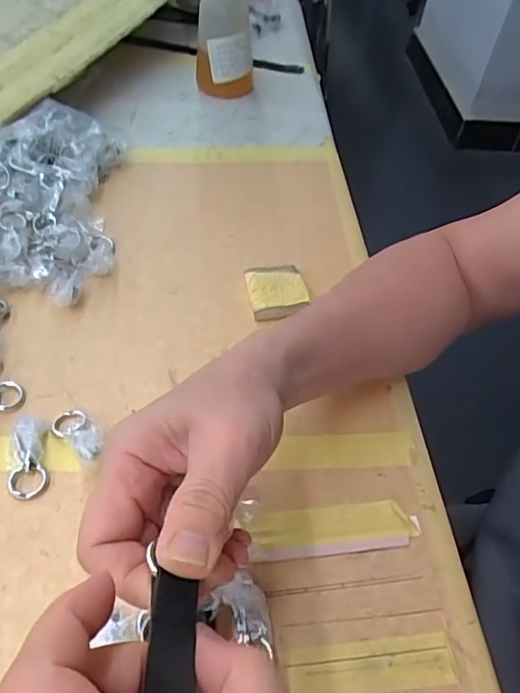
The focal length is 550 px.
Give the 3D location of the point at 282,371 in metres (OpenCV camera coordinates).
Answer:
(0.012, 0.013, 0.280)

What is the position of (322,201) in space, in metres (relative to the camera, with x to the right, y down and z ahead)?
(0.062, -0.145, 0.556)

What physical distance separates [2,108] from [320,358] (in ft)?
1.306

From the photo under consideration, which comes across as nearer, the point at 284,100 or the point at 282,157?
the point at 282,157

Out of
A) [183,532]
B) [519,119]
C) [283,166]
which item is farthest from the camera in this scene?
[519,119]

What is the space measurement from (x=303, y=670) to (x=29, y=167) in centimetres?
43.6

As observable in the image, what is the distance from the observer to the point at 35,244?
1.509ft

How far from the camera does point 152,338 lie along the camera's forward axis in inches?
15.79

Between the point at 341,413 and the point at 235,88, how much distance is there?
18.16 inches

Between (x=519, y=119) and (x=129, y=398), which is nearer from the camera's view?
(x=129, y=398)

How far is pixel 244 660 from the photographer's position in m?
0.169

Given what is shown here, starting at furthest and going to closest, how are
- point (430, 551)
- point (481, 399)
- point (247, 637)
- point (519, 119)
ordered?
point (519, 119) > point (481, 399) > point (430, 551) > point (247, 637)

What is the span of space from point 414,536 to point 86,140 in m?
0.440

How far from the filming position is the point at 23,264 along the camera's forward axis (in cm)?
43.0

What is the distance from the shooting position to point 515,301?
38.3 cm

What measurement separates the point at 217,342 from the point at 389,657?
231 mm

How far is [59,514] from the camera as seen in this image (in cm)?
31.8

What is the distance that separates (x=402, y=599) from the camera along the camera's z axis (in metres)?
0.293

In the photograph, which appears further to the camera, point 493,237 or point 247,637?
point 493,237

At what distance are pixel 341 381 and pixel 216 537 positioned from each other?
0.523 feet

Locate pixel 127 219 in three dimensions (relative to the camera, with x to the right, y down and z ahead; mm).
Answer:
(-117, -112, 496)

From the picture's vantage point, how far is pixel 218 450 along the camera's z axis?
0.215 metres

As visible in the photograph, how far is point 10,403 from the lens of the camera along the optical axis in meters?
0.363
